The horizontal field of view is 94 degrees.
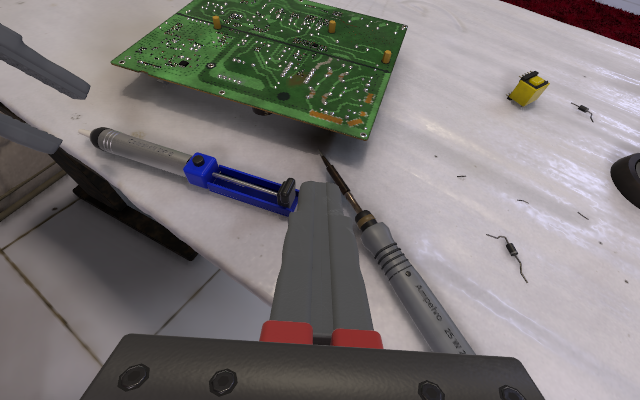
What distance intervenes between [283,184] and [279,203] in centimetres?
1.5

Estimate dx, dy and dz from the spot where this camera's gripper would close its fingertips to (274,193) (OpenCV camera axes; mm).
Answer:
(-34, -2, 60)

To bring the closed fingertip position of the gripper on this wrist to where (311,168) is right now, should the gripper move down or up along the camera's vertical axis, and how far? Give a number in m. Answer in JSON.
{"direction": "up", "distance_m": 0.025}

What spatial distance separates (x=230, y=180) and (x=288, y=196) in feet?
0.17

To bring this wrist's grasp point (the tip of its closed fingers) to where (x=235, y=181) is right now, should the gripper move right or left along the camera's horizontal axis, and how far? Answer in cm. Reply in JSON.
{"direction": "left", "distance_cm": 6.5}

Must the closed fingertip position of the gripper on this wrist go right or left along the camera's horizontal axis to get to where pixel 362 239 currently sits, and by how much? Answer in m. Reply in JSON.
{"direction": "right", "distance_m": 0.031}

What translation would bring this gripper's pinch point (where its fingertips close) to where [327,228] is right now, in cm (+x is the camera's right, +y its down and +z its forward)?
(0.4, 1.4, -4.7)

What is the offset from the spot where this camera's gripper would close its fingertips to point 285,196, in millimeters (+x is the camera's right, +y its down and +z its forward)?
(-24, 0, 43)

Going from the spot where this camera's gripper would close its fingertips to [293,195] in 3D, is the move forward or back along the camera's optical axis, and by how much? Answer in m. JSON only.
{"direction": "forward", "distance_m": 0.059}

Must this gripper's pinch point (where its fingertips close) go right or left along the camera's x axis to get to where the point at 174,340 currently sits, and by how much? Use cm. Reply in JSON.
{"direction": "left", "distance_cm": 2.8}

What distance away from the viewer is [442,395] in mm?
53

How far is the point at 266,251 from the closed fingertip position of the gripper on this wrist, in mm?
72

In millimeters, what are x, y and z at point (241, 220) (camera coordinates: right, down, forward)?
(-60, 16, 226)

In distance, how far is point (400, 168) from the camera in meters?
0.27

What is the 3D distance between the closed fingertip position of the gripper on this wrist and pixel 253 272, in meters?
0.08

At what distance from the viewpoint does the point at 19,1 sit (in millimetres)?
369

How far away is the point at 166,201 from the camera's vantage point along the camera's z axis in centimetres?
23.0

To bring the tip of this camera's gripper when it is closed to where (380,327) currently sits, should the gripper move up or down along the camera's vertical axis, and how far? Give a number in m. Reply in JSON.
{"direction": "down", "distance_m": 0.085}

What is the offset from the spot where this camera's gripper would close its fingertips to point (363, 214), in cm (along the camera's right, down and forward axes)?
(3.2, 1.3, 5.1)
